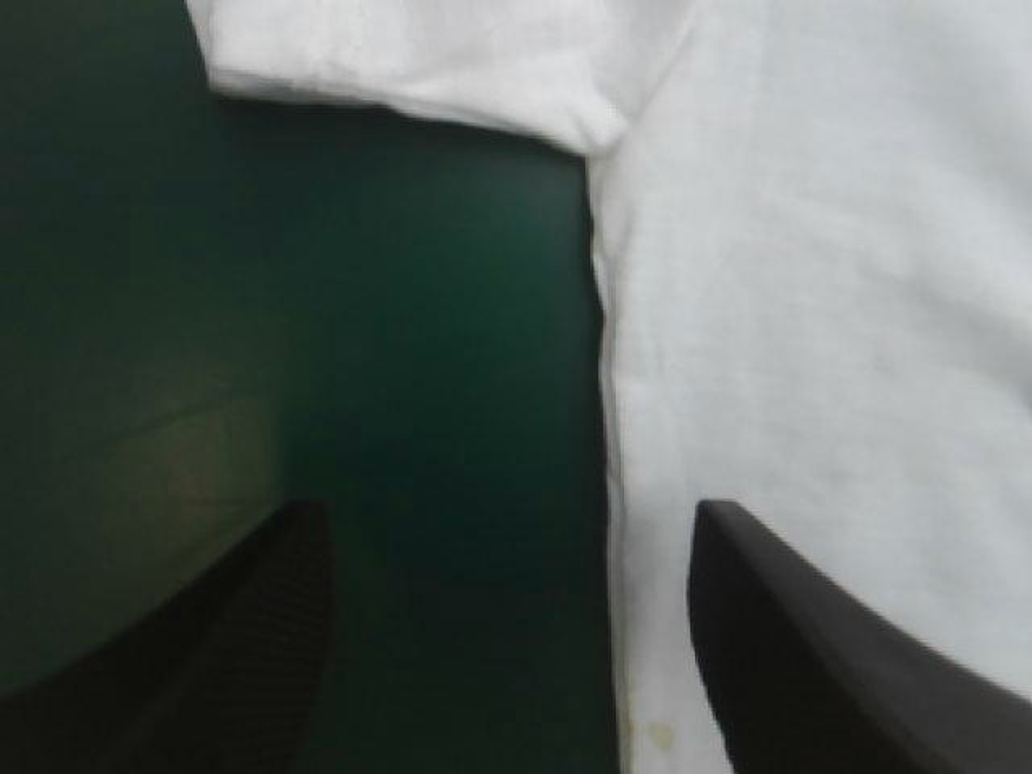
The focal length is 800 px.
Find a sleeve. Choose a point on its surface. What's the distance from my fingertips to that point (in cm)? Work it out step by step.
Where the fingertips would meet: at (519, 557), depth ~ 12.0 cm
Sleeve: at (560, 71), depth ~ 13.2 cm
Ahead = object depth - fingertip depth = 13.2 - 12.0 = 1.2 cm
Right of the fingertips ~ 0.7 cm
Down from the fingertips ~ -7.7 cm
Distance = sqrt(ahead**2 + right**2 + down**2) = sqrt(1.2**2 + 0.7**2 + (-7.7)**2) = 7.8 cm
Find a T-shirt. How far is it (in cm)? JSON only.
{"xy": [811, 165], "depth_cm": 13.4}
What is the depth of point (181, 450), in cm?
14.0
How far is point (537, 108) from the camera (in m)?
0.13
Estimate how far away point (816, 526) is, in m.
0.14
